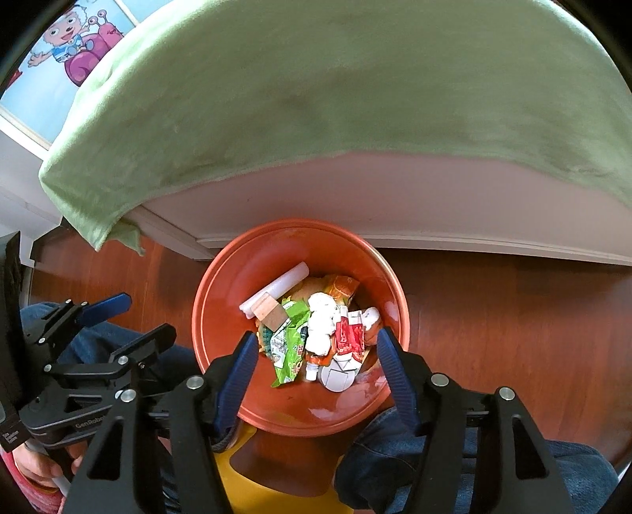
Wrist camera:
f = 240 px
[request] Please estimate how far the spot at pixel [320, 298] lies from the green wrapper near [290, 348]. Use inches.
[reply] About 3.2 inches.
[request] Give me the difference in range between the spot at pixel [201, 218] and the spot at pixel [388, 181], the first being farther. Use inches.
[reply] About 4.7 inches.
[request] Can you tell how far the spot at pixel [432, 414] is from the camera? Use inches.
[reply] About 2.4 inches.
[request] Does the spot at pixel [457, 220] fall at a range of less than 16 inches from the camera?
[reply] Yes.
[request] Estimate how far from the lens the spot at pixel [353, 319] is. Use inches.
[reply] About 12.6 inches.
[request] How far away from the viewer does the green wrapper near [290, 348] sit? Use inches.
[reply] About 12.7 inches.
